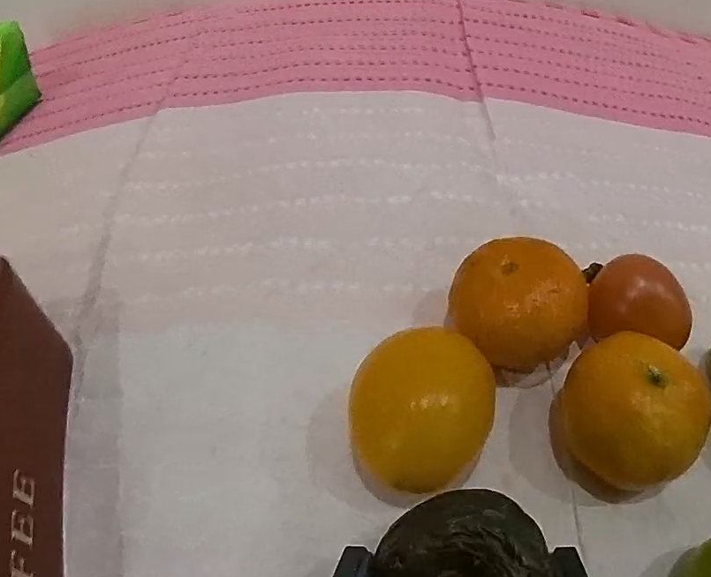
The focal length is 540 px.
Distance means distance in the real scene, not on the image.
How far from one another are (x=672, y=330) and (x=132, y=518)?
0.145 m

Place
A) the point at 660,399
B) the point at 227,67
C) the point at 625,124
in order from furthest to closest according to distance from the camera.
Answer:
the point at 227,67, the point at 625,124, the point at 660,399

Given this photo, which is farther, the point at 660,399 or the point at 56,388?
the point at 56,388

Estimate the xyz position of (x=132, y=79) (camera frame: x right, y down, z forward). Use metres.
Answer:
(-0.129, -0.124, 0.277)

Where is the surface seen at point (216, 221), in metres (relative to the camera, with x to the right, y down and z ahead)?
(-0.048, -0.024, 0.185)

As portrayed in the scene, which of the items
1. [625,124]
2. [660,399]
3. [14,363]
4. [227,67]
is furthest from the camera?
[227,67]

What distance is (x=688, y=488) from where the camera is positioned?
0.112 metres

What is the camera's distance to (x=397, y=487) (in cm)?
11.1

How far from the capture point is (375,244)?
0.171 meters

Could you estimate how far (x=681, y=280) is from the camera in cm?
15.6

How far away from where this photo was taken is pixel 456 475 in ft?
0.361

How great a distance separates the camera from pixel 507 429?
0.127 metres

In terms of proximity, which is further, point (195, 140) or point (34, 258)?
point (195, 140)

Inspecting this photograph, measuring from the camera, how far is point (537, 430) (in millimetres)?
126

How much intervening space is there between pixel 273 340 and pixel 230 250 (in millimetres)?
41

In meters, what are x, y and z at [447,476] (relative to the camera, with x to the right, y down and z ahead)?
(0.019, 0.039, 0.108)

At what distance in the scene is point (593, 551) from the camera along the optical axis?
105 mm

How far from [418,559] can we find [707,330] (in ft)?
0.389

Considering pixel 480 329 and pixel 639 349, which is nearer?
pixel 639 349

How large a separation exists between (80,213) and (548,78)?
0.215 meters

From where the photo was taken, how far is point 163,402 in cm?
14.0

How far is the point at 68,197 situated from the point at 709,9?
422mm

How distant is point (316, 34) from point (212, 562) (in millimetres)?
267
